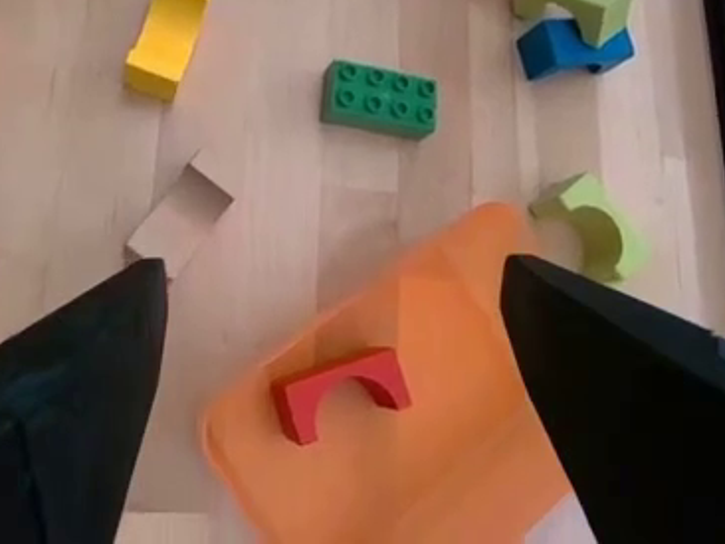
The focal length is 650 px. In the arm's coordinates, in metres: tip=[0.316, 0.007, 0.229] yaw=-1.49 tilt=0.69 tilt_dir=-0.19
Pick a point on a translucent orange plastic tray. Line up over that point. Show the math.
Translucent orange plastic tray: at (432, 376)
Spot straight below the gripper: (194, 357)
Offset right in the image ≈ 0.133 m
Offset up in the image ≈ -0.010 m
Image right, in the arm's axes = (cos(yaw), sin(yaw)) = (cos(-1.49), sin(-1.49)) = (0.081, -0.997)
Image up, in the arm's axes = (-sin(yaw), cos(yaw)) = (0.997, 0.081)
Move = offset right × image right + offset up × image up = 0.133 × (0.081, -0.997) + (-0.010) × (0.997, 0.081) = (0.001, -0.133) m
New position = tip + move = (0.316, 0.007) + (0.001, -0.133) = (0.317, -0.126) m
Distance to move = √(0.001² + (-0.133)²) = 0.133 m
Lined up before moving (within 0.02 m)? 0.133 ≥ 0.02, so no
